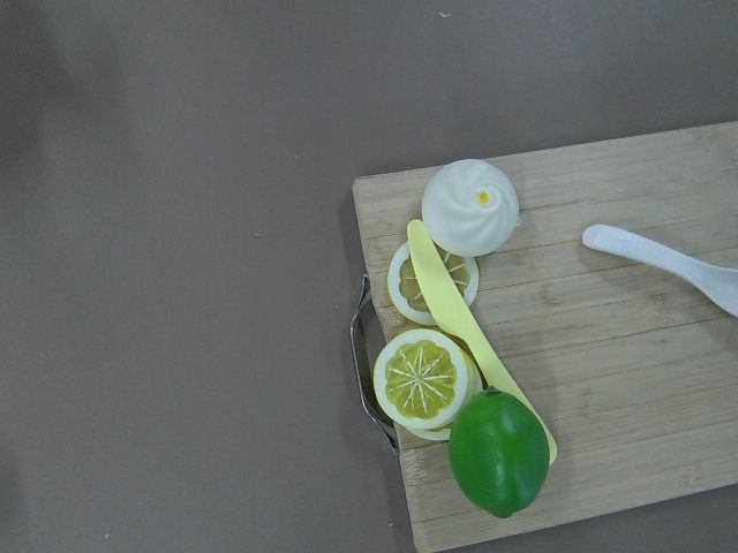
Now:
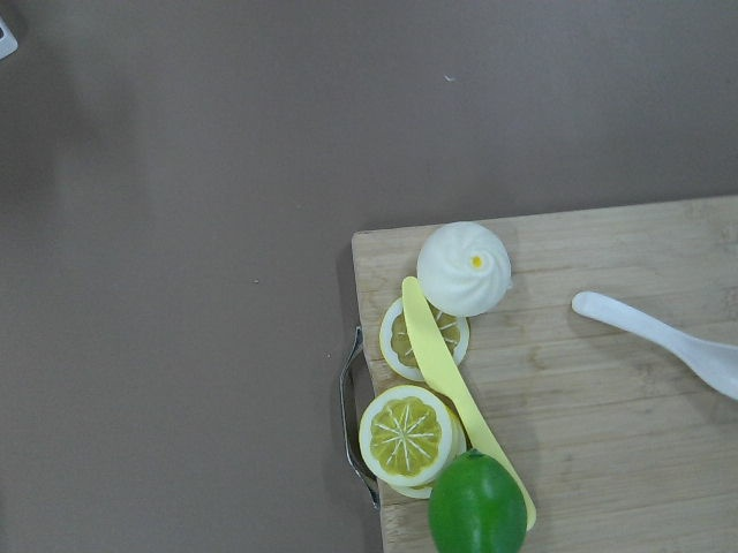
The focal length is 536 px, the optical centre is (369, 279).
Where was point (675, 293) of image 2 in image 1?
[686, 221]
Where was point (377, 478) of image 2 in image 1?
[395, 423]
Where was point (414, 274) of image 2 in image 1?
[419, 217]
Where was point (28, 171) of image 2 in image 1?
[15, 136]
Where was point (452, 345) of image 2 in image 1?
[462, 286]
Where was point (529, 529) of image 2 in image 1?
[552, 463]
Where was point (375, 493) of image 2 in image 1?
[393, 439]
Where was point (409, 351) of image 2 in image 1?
[419, 296]
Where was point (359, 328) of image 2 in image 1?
[366, 276]
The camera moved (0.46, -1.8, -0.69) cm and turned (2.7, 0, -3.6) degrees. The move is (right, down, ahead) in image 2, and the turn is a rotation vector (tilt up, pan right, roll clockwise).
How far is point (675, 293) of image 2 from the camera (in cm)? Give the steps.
Same point in image 1: (686, 221)
Lens distortion: small
With the camera's turn undone = (686, 221) rotated by (-2.7, 0, 3.6) degrees = (687, 266)
Shift in y = 266 - 293 = -27 px
Pixels from centre = 266 - 279 = -13 px
Depth = (focal length * move down - pixels from centre * move ahead) / shift = (536 * (-1.8) - (-13) * (-0.69)) / (-27) = (-964.8 - 8.97) / (-27) = -973.77 / (-27) = 36.1 cm
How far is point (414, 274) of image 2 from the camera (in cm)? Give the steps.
Same point in image 1: (419, 217)
Lens distortion: small
With the camera's turn undone = (419, 217) rotated by (-2.7, 0, 3.6) degrees = (422, 246)
Shift in y = 246 - 274 = -28 px
Pixels from centre = 246 - 279 = -33 px
Depth = (focal length * move down - pixels from centre * move ahead) / shift = (536 * (-1.8) - (-33) * (-0.69)) / (-28) = (-964.8 - 22.77) / (-28) = -987.57 / (-28) = 35.3 cm
